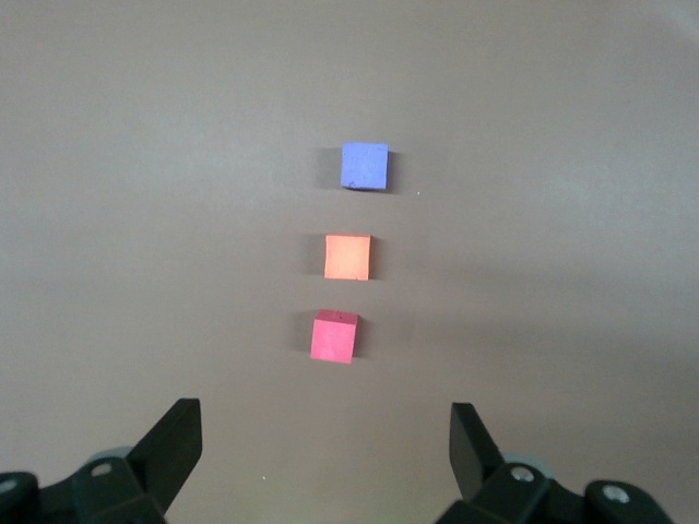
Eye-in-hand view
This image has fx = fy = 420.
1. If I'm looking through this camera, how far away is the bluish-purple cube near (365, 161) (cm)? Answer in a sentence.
The depth of the bluish-purple cube near (365, 161) is 57.2 cm.
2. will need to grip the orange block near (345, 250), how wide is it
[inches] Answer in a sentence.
Side to side, the width of the orange block near (345, 250) is about 2.4 in.
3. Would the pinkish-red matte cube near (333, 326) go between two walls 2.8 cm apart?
no
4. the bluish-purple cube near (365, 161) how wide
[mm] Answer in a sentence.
The real width of the bluish-purple cube near (365, 161) is roughly 61 mm.
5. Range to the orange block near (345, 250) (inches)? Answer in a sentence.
The estimated depth of the orange block near (345, 250) from the camera is 23.3 in.
